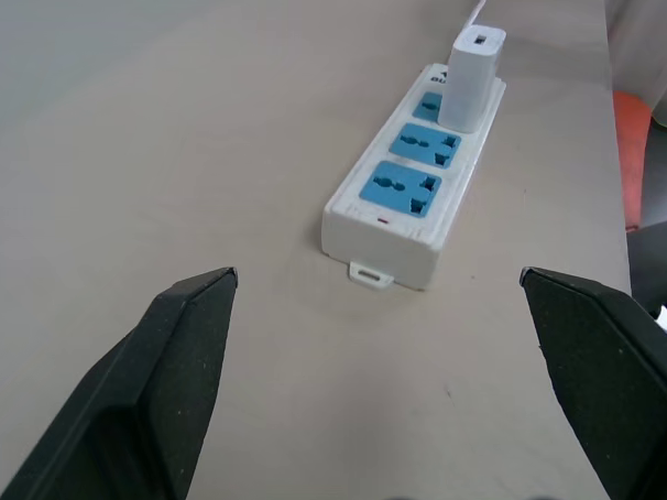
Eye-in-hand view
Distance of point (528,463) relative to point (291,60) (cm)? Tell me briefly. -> Point (528,463) lies at a distance from point (291,60) of about 32.7 centimetres.
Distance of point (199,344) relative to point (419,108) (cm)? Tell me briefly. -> Point (199,344) lies at a distance from point (419,108) of about 21.7 centimetres.
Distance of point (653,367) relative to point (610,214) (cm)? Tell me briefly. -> Point (653,367) lies at a distance from point (610,214) of about 22.4 centimetres.
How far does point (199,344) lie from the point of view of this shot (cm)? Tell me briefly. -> Point (199,344) lies at roughly 7.9 centimetres from the camera.
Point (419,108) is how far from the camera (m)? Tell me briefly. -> The estimated depth of point (419,108) from the camera is 0.256 metres.
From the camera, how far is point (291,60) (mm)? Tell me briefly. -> From where the picture was taken, point (291,60) is about 357 millimetres away.
